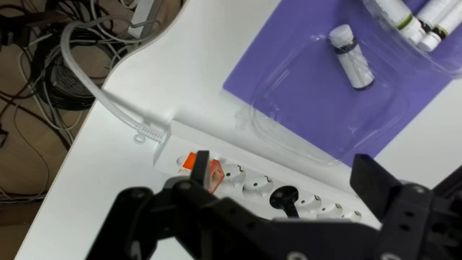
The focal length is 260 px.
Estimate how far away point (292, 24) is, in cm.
28.1
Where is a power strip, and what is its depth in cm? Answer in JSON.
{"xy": [255, 176], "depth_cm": 32.6}
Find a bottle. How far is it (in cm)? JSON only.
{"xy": [347, 49], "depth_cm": 28.4}
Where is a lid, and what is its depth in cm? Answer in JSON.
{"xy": [427, 45], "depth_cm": 29.7}
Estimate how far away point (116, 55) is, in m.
0.93
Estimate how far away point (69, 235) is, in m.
0.36
